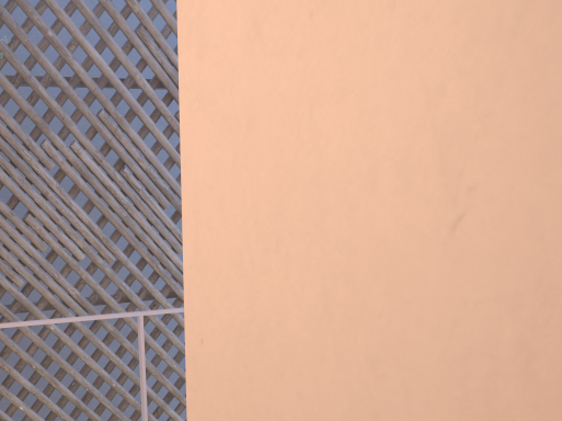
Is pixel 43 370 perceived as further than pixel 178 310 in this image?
Yes

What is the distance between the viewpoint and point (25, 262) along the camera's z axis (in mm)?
3523

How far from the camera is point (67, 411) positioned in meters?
4.95

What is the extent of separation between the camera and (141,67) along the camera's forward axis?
3.87 m

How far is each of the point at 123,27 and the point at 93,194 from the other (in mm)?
571

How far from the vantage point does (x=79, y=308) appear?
144 inches

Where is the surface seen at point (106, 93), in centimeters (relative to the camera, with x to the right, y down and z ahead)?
(-89, -54, 506)

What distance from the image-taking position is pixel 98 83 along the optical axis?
3.77 metres

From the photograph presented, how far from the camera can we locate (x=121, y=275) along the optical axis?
5102mm

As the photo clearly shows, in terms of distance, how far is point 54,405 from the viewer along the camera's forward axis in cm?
358

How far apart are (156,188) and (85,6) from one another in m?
0.65

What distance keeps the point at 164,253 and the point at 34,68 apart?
1.46 meters

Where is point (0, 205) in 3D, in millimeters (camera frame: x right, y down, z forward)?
(-1016, -29, 3467)

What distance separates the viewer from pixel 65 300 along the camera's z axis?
3616mm

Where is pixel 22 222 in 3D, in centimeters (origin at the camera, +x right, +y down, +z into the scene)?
(-95, 3, 352)

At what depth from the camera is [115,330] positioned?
374cm

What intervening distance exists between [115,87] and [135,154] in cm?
23

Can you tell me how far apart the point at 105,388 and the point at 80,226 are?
167cm

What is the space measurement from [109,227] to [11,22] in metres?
1.70
